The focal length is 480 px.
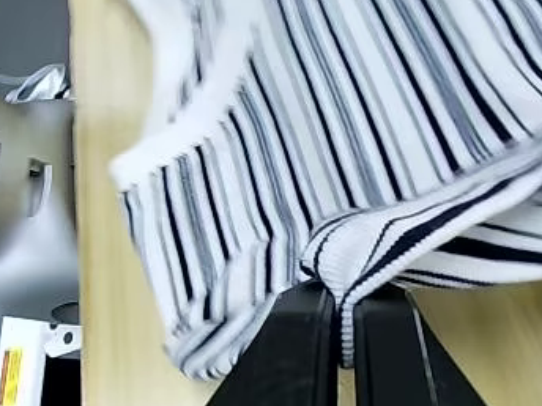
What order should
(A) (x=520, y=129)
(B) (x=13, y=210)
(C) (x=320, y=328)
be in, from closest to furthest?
1. (C) (x=320, y=328)
2. (A) (x=520, y=129)
3. (B) (x=13, y=210)

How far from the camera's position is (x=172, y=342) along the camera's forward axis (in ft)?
0.551

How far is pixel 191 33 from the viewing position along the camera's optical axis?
0.227m

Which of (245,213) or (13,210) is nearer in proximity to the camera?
(245,213)

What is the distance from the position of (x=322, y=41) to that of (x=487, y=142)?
0.080 metres

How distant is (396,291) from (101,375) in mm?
155

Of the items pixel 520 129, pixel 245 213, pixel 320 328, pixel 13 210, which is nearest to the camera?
pixel 320 328

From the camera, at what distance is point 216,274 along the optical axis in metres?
0.171

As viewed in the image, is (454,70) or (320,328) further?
(454,70)

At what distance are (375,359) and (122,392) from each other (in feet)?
0.502

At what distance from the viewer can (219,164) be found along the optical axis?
0.192 m

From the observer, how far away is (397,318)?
0.073m

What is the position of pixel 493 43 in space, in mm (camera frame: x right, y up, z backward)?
(73, 53, -154)

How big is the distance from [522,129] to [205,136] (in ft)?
0.388

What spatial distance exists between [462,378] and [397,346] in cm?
1.0

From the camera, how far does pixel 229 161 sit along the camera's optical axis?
0.627 feet

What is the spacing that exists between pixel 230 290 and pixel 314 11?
0.376 feet

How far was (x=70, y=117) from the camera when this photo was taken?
268 mm

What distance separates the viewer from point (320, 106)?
181mm

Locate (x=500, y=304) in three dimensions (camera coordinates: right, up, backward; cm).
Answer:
(6.6, -2.9, -12.8)

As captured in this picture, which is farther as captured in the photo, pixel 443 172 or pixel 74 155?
pixel 74 155

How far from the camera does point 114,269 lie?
21.4cm

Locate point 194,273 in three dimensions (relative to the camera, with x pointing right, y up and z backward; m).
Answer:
(-0.027, -0.025, -0.176)
